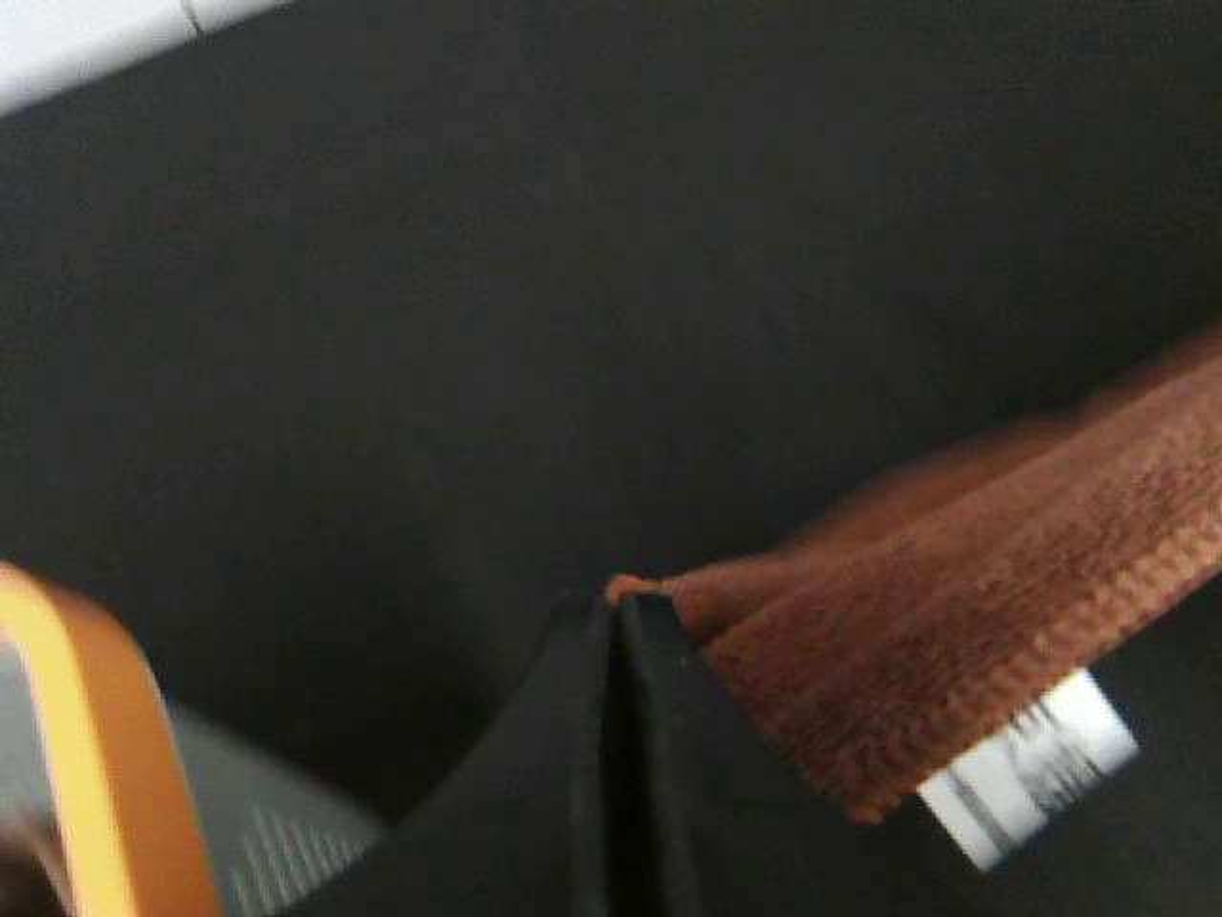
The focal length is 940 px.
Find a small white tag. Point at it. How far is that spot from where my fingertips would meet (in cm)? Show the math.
Where the fingertips would meet: pixel (607, 663), depth ~ 12.1 cm
Small white tag: pixel (1024, 768), depth ~ 30.6 cm
Ahead = object depth - fingertip depth = 30.6 - 12.1 = 18.5 cm
Right of the fingertips ~ 13.4 cm
Down from the fingertips ~ 8.2 cm
Straight-line distance = sqrt(ahead**2 + right**2 + down**2) = sqrt(18.5**2 + 13.4**2 + 8.2**2) = 24.3 cm
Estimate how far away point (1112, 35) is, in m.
0.49
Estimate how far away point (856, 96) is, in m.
0.51
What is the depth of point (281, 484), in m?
0.45
